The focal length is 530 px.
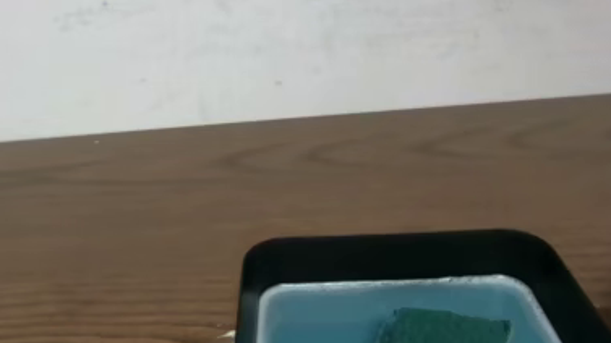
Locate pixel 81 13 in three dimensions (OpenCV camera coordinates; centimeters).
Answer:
(-23.5, -16.5, 54.0)

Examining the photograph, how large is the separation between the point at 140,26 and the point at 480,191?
1.234 ft

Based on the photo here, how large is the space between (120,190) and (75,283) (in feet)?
0.443

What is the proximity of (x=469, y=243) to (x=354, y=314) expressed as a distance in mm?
86

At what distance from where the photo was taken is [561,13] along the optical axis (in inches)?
23.17

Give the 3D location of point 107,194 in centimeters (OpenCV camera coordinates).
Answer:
(-18.6, 2.2, 48.0)

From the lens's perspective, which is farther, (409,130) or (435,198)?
(409,130)

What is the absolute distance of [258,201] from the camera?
1.511 feet

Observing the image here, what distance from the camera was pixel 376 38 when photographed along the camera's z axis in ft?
1.901

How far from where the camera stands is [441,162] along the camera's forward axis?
0.509 metres

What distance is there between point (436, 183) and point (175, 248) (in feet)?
0.765

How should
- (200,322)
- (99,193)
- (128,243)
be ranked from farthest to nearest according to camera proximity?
(99,193) → (128,243) → (200,322)

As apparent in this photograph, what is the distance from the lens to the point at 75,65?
0.564 m

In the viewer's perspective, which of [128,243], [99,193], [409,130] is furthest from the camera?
[409,130]

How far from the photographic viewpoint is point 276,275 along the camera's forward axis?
35.3cm

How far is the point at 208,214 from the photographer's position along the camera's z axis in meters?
0.445

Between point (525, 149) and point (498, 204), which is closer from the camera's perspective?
point (498, 204)

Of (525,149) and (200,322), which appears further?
(525,149)

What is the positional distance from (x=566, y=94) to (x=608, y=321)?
1.227 feet

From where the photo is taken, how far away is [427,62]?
0.598 meters

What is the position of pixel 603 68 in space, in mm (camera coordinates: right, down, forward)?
(333, -114, 625)

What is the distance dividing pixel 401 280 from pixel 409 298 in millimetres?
16

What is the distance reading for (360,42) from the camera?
580 millimetres
